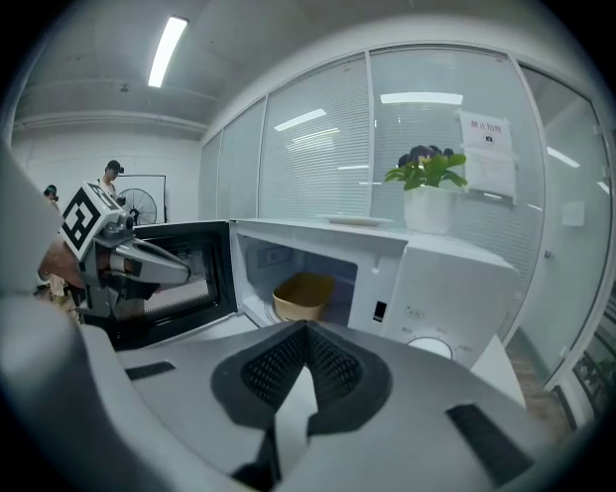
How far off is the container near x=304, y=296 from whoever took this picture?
0.37m
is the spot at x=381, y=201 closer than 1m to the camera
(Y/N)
Y
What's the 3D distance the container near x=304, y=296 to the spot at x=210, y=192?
2.62m
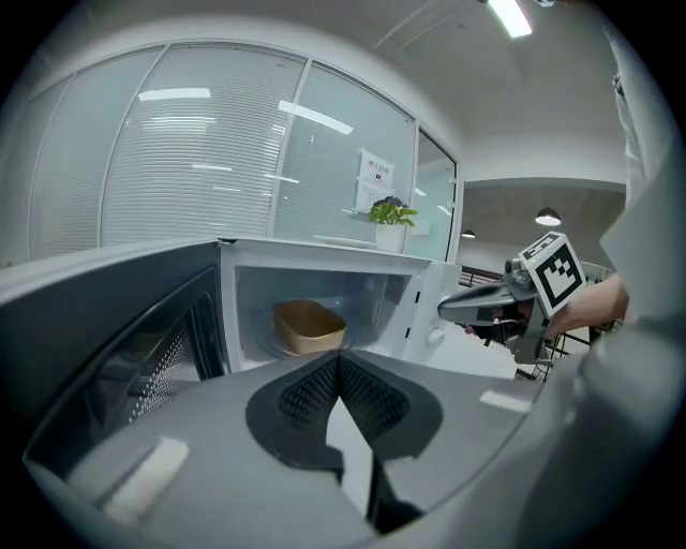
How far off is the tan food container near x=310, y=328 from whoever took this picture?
0.38m
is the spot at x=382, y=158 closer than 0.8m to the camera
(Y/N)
N
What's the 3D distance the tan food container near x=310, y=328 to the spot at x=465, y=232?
2.89m
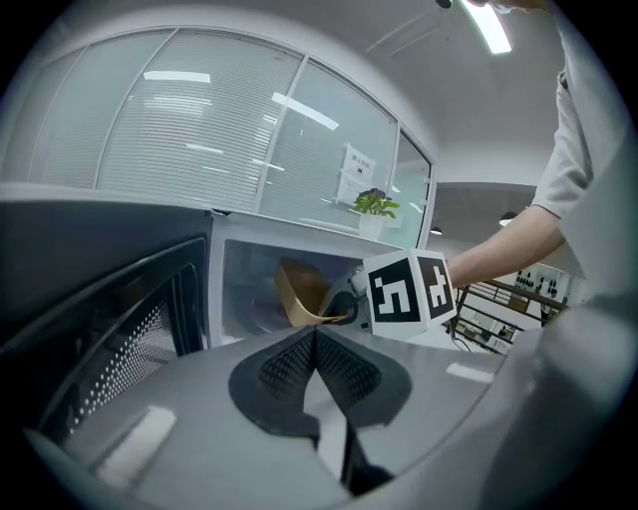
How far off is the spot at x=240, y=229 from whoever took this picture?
0.15m
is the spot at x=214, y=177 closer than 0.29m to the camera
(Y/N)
N
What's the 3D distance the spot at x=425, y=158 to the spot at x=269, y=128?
2.12m
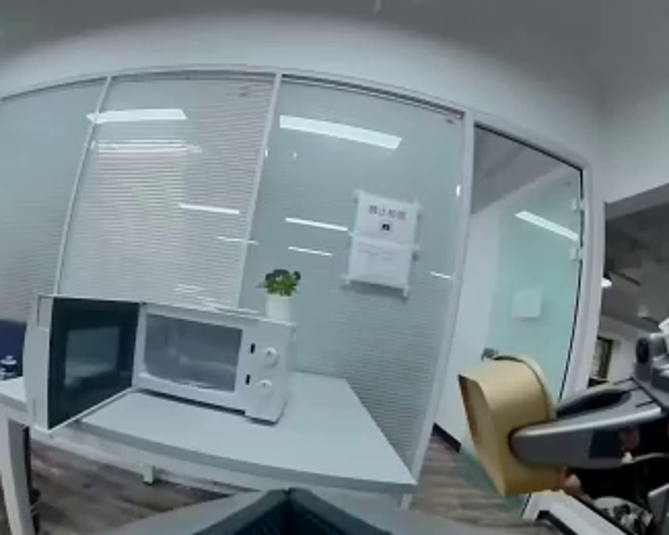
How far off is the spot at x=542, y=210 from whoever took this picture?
1.91m
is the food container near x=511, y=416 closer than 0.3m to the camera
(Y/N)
Y
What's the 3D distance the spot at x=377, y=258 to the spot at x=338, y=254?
0.20m
